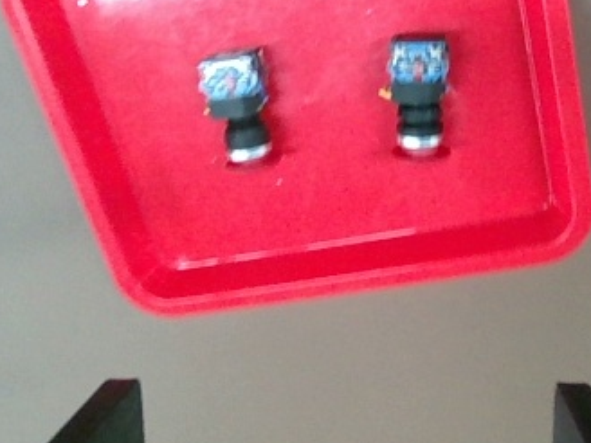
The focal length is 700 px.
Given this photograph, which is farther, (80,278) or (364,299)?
(80,278)

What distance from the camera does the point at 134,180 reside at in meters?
0.513

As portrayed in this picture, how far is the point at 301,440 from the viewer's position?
1.944 ft

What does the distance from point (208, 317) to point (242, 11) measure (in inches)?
9.34

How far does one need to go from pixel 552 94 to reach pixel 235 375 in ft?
1.084

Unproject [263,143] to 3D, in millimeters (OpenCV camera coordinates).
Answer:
(-19, -50, 451)

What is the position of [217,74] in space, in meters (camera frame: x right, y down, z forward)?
(-0.047, -0.090, 0.433)

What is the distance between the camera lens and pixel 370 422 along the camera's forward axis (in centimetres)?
57.0

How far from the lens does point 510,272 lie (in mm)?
485

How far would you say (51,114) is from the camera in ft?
1.553

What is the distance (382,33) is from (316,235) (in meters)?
0.153

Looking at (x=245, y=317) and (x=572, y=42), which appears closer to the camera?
(x=572, y=42)

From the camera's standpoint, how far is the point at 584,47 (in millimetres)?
404

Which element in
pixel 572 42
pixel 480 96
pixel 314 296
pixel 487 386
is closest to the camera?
pixel 572 42

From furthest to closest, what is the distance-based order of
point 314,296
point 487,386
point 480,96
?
point 487,386 → point 314,296 → point 480,96

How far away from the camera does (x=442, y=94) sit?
410 millimetres

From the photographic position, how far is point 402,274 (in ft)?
1.549

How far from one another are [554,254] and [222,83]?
238 millimetres

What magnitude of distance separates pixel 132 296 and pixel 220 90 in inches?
6.93

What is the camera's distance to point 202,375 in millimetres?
581

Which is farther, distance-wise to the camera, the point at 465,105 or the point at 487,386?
the point at 487,386

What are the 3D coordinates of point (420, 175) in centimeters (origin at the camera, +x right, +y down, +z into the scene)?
(8.5, -3.1, 46.5)

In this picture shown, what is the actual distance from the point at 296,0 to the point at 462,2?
4.06 inches
